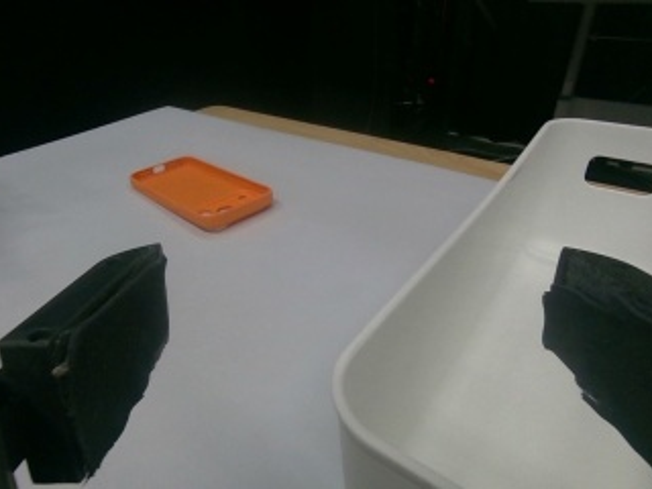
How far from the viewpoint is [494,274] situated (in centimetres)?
26.5

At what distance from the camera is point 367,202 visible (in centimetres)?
40.2

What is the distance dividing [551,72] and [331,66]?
91.4cm

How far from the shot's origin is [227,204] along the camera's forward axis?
402mm

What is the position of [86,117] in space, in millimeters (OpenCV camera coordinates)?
(-625, -333, 1126)

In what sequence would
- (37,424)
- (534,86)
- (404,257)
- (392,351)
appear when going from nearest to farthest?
(37,424) < (392,351) < (404,257) < (534,86)

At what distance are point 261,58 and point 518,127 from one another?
1249mm

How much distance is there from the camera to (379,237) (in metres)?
0.353

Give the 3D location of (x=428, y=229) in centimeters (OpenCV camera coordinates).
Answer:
(8.3, -1.2, 36.2)

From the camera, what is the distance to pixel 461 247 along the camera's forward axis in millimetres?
184

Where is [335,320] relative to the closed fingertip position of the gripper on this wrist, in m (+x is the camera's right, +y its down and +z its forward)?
(0.001, 0.039, 0.161)

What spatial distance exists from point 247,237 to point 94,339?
296 mm

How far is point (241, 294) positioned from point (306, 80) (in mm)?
1434

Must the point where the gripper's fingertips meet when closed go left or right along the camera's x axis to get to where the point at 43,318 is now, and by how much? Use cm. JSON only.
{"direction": "left", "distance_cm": 4.5}

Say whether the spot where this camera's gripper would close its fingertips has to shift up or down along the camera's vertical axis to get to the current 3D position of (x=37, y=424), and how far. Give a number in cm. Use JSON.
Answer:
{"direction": "down", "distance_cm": 1.7}

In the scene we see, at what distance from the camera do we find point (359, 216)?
38.1 centimetres

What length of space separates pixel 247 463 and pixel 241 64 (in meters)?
1.535

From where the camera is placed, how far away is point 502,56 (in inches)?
70.76

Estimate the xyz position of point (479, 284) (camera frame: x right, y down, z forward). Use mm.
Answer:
(82, 21, 238)

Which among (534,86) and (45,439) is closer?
(45,439)

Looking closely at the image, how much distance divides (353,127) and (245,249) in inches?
54.94

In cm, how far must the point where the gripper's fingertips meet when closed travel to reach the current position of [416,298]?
4.8

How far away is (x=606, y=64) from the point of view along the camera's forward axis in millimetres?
1530

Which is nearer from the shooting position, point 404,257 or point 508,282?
point 508,282

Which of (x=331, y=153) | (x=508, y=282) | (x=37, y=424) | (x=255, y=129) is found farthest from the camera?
(x=255, y=129)

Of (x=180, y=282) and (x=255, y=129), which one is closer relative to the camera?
(x=180, y=282)

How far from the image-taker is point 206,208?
1.298 feet
